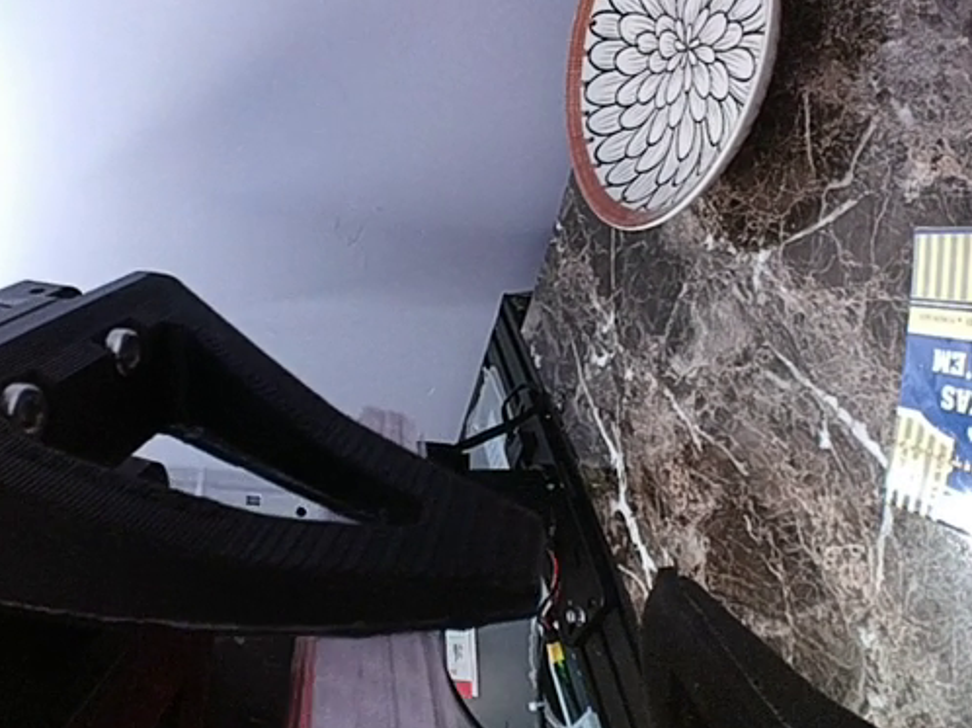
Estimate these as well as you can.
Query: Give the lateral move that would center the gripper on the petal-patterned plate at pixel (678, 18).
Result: 14.2 cm to the right or so.
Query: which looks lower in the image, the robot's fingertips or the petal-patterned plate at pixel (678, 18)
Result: In the image, the robot's fingertips appear lower than the petal-patterned plate at pixel (678, 18).
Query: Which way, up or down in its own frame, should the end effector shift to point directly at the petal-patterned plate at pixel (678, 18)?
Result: Go up.
